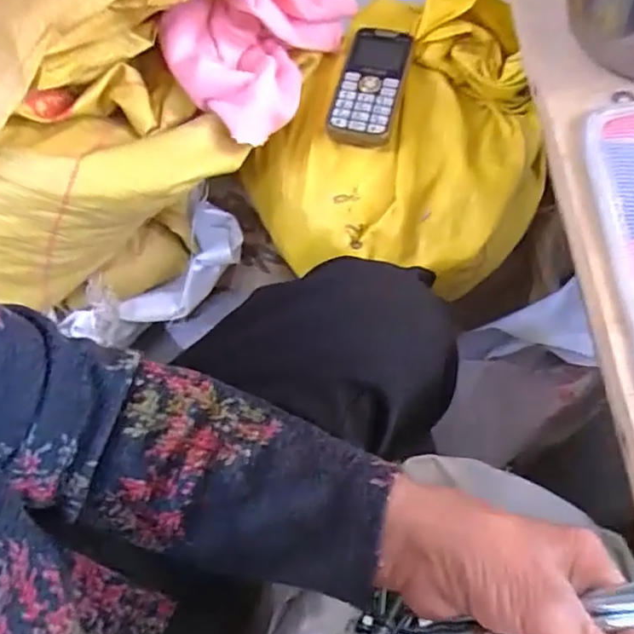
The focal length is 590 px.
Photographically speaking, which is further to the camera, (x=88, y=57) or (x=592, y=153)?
(x=88, y=57)

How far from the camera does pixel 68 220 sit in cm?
48.4

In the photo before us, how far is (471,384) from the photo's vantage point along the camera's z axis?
0.646m

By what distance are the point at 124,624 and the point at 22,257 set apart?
31.5cm

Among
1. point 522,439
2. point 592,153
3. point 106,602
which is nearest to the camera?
point 106,602

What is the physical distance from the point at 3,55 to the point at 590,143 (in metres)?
0.425

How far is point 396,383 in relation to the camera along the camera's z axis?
37.6 centimetres

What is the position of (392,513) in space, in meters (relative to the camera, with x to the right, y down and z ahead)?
(0.035, 0.091, 0.277)

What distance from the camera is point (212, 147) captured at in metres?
0.493

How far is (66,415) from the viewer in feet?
1.031

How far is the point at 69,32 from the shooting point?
39.9 cm

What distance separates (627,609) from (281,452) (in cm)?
16.6

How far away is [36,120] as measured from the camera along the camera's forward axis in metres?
0.470

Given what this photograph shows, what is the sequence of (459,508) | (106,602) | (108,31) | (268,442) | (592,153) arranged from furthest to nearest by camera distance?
(108,31), (592,153), (106,602), (268,442), (459,508)

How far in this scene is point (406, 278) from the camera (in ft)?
1.314

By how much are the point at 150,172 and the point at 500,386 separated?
16.44 inches

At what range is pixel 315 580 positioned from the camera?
315 millimetres

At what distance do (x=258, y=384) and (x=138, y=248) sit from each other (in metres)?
0.290

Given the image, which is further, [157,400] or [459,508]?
[157,400]

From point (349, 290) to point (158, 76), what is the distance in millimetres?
287

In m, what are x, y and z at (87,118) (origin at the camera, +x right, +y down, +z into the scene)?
(-0.196, -0.170, 0.493)

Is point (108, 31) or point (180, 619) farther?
point (108, 31)

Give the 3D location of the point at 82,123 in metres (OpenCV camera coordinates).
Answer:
(-0.198, -0.165, 0.490)
